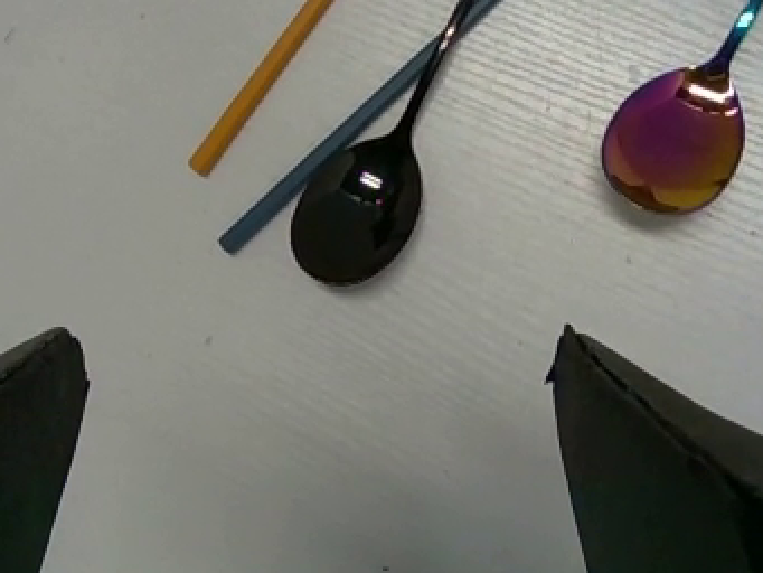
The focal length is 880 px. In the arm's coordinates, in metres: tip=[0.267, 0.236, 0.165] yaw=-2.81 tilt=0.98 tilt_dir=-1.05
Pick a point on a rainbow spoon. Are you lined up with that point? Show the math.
Rainbow spoon: at (674, 139)
Going straight down, the gripper lands at: (455, 333)
Offset right in the picture ≈ 0.069 m
Offset up in the picture ≈ 0.058 m
Picture right, in the arm's axes = (cos(yaw), sin(yaw)) = (cos(-2.81), sin(-2.81)) = (-0.946, -0.326)
Picture up, in the arm's axes = (-sin(yaw), cos(yaw)) = (0.326, -0.946)
Move = offset right · picture right + offset up · picture up = 0.069 · (-0.946, -0.326) + 0.058 · (0.326, -0.946) = (-0.046, -0.077) m
New position = tip + move = (0.267, 0.236) + (-0.046, -0.077) = (0.221, 0.159) m
Length of the move = √((-0.046)² + (-0.077)²) = 0.090 m
Lined up (within 0.02 m)? 0.090 ≥ 0.02, so no
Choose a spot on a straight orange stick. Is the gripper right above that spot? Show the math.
Straight orange stick: at (215, 142)
Going straight down, the gripper lands at: (455, 333)
Offset right in the picture ≈ -0.085 m
Offset up in the picture ≈ 0.066 m
Picture right, in the arm's axes = (cos(yaw), sin(yaw)) = (cos(-2.81), sin(-2.81)) = (-0.946, -0.326)
Picture up, in the arm's axes = (-sin(yaw), cos(yaw)) = (0.326, -0.946)
Move = offset right · picture right + offset up · picture up = -0.085 · (-0.946, -0.326) + 0.066 · (0.326, -0.946) = (0.102, -0.035) m
New position = tip + move = (0.267, 0.236) + (0.102, -0.035) = (0.369, 0.201) m
Length of the move = √(0.102² + (-0.035)²) = 0.108 m
Lined up (within 0.02 m)? 0.108 ≥ 0.02, so no
